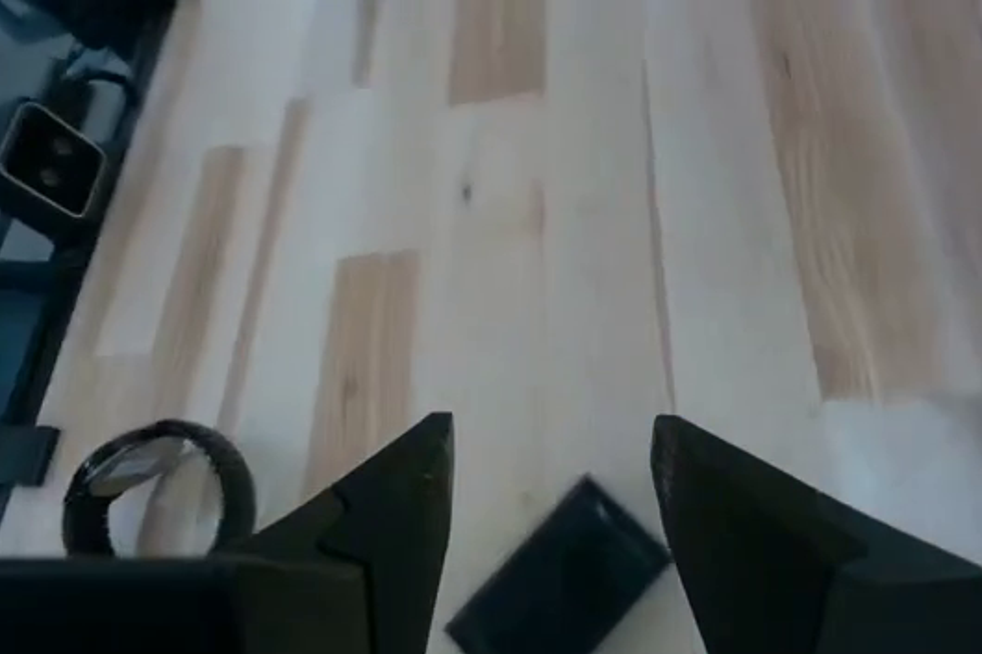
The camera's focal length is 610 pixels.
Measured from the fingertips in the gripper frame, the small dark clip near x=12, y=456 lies 0.217 m to the left, 0.081 m down and 0.124 m forward.
